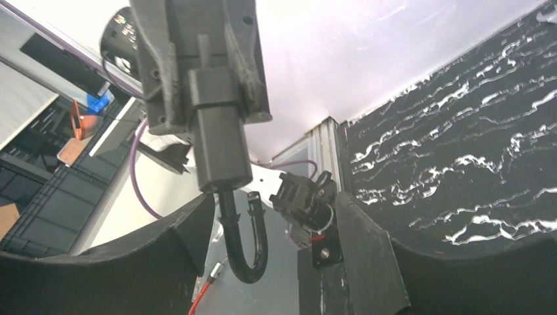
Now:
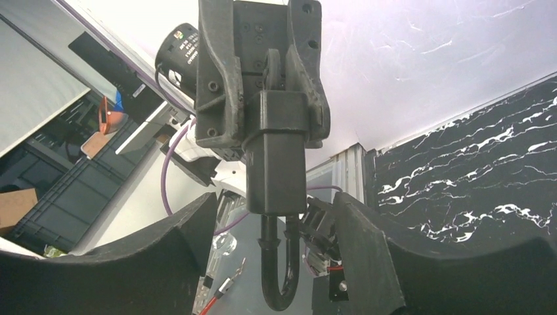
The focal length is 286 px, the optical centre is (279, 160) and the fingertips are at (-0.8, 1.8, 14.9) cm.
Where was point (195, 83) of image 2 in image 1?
[139, 72]
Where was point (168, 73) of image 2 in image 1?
[115, 61]
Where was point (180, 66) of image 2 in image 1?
[127, 52]
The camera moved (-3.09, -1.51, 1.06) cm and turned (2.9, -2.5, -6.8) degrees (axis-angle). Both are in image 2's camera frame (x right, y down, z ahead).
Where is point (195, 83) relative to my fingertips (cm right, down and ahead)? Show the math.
Match in image 1: (139, 72)
Lens distortion: small
Corrected for the turn = (139, 72) rotated by (-2.9, 2.5, 6.8) degrees = (166, 75)
Shift in x = 166 - 195 = -29 px
Pixels from centre = 166 - 279 = -113 px
Depth = (focal length · move right - pixels from centre · move ahead) / shift = (286 · (-3.09) - (-113) · 1.06) / (-29) = (-883.74 - (-119.78)) / (-29) = -763.96 / (-29) = 26.3 cm
Right of the camera = (x - centre x) · depth / focal length = (195 - 279) · 26.3 / 286 = -7.7 cm
Down from the camera = (y - centre y) · depth / focal length = (83 - 160) · 26.3 / 286 = -7.1 cm
Offset = (right, down, depth) - fingertips = (-7.7, -7.1, 26.3) - (-0.8, 1.8, 14.9) = (-6.9, -8.9, 11.4) cm
Between the fingers? no
